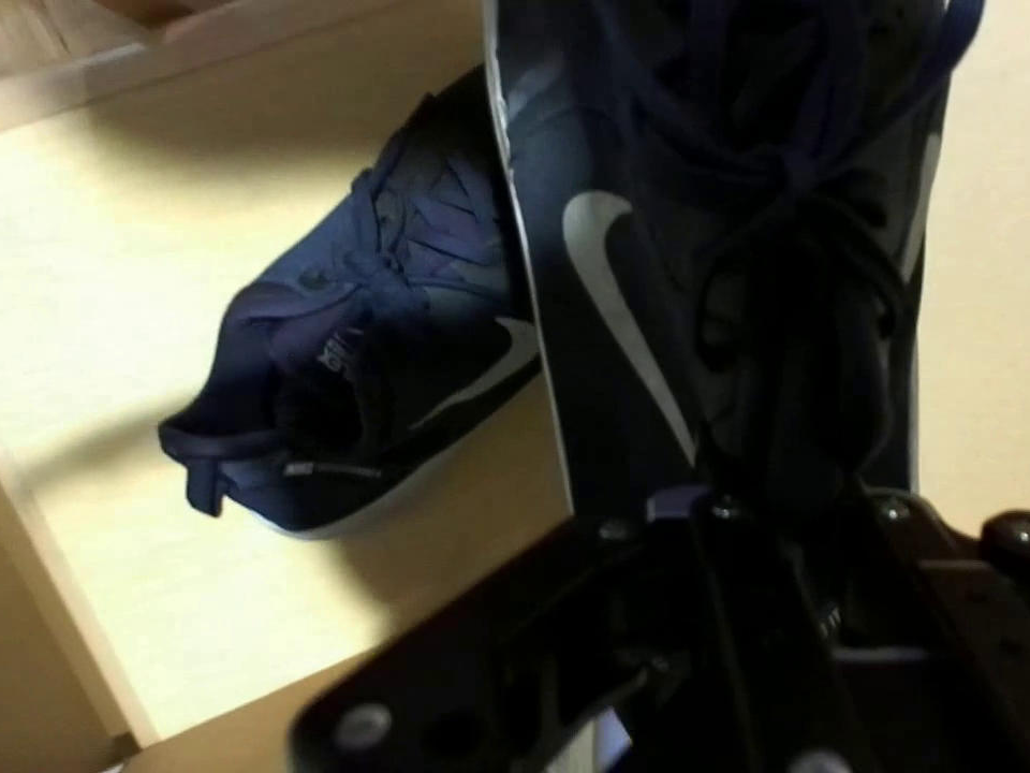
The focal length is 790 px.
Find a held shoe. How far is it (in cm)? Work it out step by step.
Position in the image: (377, 355)
Endpoints: (292, 247), (479, 426)
Size in pixels = √((479 - 292)² + (426 - 247)²) = 259 px
Actual size ≈ 11.1 cm
Depth = focal length · actual size / size in pixels = 790 · 11.1 / 259 = 33.9 cm
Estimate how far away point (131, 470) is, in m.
0.42
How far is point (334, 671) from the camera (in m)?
0.45
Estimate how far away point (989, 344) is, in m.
0.41
